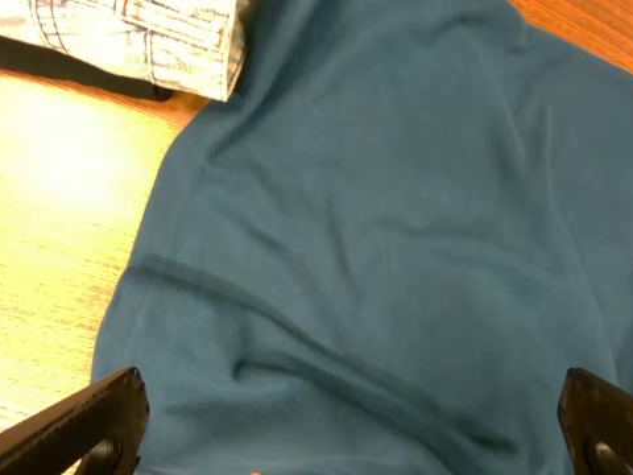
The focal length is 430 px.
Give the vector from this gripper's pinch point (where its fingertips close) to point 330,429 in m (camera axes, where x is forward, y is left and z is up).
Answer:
(0.202, -0.002, -0.099)

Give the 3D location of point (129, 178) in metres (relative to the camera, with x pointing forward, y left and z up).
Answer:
(0.278, 0.116, 0.037)

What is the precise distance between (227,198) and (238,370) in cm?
11.3

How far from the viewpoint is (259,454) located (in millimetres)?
285

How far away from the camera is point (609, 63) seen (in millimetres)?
332

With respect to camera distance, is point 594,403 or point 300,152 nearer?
point 594,403

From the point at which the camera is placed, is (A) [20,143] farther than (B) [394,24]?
No

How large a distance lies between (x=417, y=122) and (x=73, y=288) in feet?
0.824

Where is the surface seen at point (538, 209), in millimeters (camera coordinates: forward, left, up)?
(322, -175, 22)

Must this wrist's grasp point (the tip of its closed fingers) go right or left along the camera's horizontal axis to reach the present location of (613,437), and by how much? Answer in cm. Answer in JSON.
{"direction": "right", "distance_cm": 4.5}

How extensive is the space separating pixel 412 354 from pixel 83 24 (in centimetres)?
27.6

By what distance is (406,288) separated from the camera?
12.01 inches

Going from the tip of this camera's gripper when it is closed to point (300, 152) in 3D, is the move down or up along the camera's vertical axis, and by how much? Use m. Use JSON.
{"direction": "up", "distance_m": 0.092}

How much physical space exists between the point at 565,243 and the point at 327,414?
22.7cm

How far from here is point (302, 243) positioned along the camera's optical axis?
0.294m

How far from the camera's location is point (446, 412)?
1.016 feet

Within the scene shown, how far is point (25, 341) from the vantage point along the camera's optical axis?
26.9 cm

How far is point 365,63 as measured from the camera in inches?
11.85

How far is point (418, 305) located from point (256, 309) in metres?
0.115

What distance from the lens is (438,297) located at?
309 mm

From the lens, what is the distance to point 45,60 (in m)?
0.258

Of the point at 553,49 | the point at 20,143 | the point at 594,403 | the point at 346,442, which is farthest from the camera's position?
the point at 553,49

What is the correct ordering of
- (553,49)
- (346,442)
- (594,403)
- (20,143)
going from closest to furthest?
(594,403)
(20,143)
(346,442)
(553,49)

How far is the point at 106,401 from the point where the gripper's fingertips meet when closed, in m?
0.049

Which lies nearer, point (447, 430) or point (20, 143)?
point (20, 143)

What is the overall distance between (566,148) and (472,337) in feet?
0.556

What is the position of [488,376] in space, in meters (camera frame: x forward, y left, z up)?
(0.315, -0.131, -0.106)
